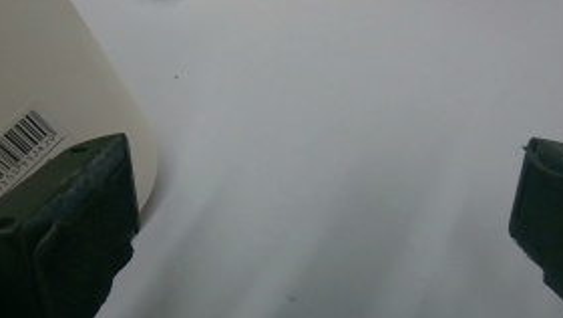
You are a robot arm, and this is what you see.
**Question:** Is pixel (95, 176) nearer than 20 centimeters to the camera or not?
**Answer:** yes

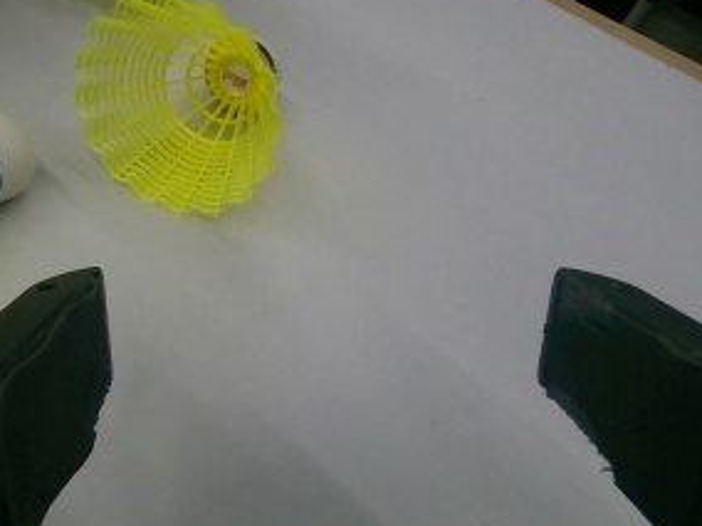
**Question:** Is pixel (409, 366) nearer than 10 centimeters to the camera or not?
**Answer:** no

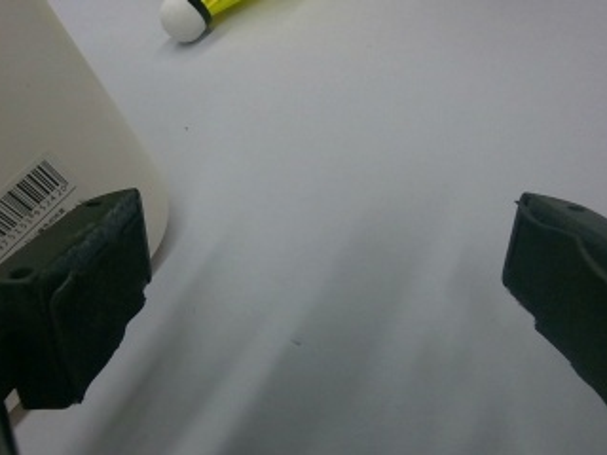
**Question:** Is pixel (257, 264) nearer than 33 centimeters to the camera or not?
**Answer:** yes

